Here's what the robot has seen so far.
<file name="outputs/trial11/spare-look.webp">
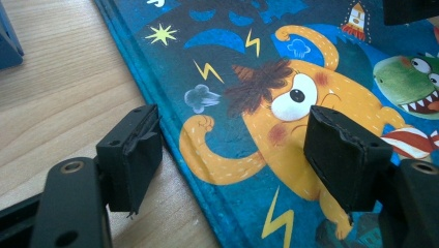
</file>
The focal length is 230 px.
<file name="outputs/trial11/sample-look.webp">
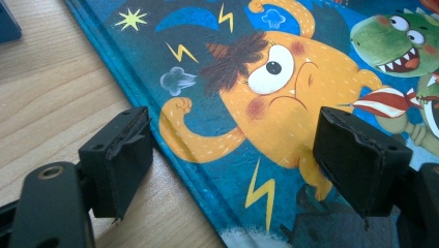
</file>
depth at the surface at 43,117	102 millimetres.
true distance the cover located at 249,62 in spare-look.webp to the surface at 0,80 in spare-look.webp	125 millimetres.
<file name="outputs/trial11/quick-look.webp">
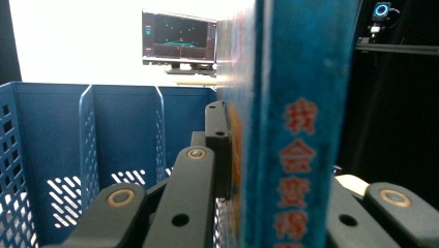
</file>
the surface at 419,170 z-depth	1266 millimetres.
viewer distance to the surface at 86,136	252 millimetres.
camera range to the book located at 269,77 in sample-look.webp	117 millimetres.
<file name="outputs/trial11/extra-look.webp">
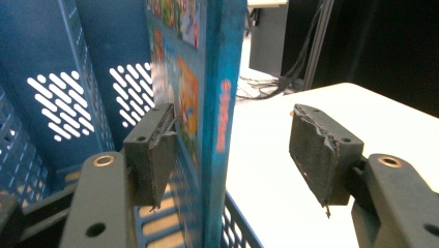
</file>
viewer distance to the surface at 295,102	507 millimetres.
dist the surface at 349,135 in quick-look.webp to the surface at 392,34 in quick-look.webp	648 millimetres.
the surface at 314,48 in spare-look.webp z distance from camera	138 millimetres.
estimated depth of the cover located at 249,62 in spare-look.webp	125 millimetres.
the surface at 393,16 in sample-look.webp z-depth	171 millimetres.
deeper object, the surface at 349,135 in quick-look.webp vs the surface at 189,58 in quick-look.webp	The surface at 189,58 in quick-look.webp.
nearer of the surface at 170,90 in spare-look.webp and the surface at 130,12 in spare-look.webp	The surface at 170,90 in spare-look.webp.
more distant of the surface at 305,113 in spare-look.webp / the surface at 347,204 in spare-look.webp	The surface at 305,113 in spare-look.webp.
